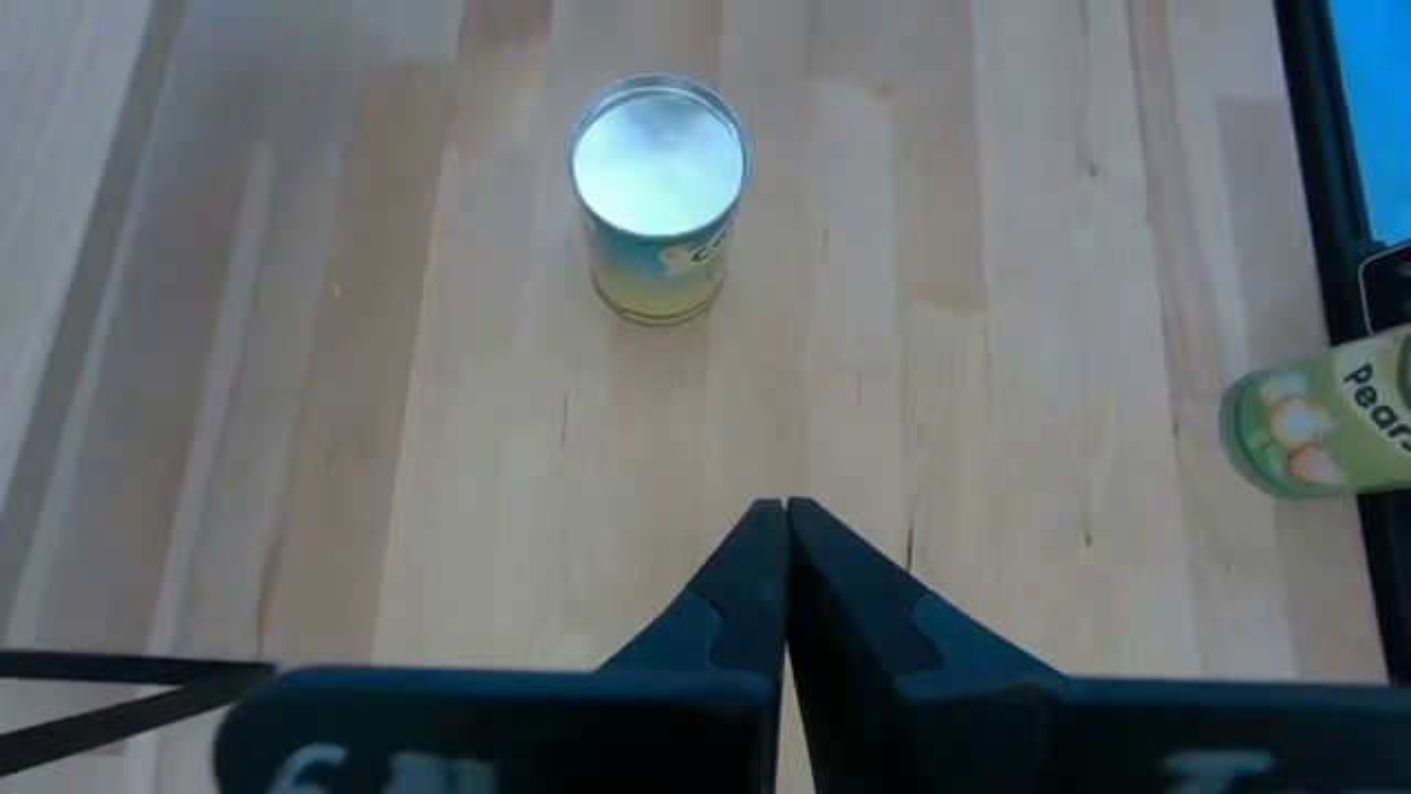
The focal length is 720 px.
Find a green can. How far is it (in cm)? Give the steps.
Location: (1315, 415)
Edge pixels: (1313, 359), (1324, 495)
Size in pixels = √((1324 − 1313)² + (495 − 359)²) = 136 px
Physical size ≈ 6.4 cm
Depth = focal length × physical size / size in pixels = 720 × 6.4 / 136 = 33.9 cm
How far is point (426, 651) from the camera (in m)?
0.31
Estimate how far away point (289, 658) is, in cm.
30.7
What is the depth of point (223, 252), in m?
0.35
